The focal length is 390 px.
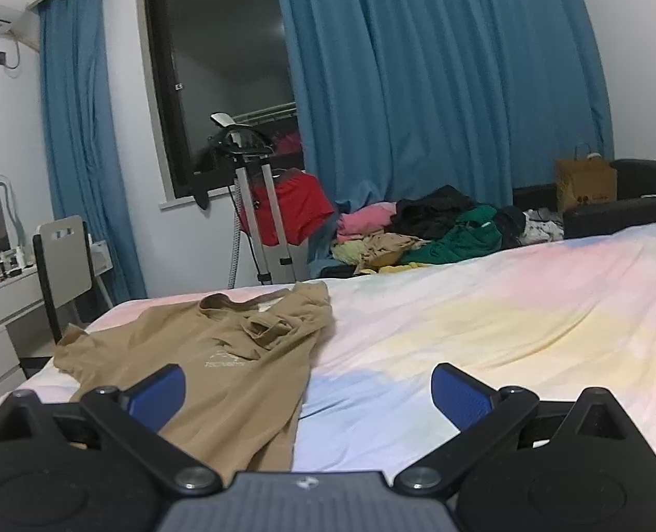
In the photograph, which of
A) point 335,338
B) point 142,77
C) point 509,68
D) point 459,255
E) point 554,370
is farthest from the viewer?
point 142,77

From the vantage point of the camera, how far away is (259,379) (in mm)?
471

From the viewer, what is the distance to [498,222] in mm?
1269

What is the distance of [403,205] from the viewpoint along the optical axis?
154.1 centimetres

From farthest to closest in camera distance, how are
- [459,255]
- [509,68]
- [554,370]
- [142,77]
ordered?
[142,77] → [509,68] → [459,255] → [554,370]

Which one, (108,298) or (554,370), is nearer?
(554,370)

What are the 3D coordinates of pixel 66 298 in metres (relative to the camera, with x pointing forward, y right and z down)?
(1.340, -1.091, 0.130)

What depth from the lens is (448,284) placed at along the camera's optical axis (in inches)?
26.79

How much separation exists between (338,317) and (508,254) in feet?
1.250

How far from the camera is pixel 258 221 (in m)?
1.526

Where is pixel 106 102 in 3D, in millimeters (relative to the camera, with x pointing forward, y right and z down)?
(1747, -1212, -921)

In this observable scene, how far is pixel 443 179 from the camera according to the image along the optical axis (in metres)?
1.730

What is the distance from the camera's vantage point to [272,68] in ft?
5.891

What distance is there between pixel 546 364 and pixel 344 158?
142.8cm

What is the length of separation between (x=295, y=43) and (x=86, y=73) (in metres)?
1.198

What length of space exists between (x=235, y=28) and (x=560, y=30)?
1.711 metres

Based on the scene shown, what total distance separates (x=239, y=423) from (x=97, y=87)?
6.967 feet

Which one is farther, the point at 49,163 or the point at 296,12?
the point at 49,163

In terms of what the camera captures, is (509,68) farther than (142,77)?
No

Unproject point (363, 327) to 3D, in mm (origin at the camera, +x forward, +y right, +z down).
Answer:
(596, 55, 96)

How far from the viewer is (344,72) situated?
1.594 metres

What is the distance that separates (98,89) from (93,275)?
1061 mm

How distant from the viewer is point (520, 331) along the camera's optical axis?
1.615ft
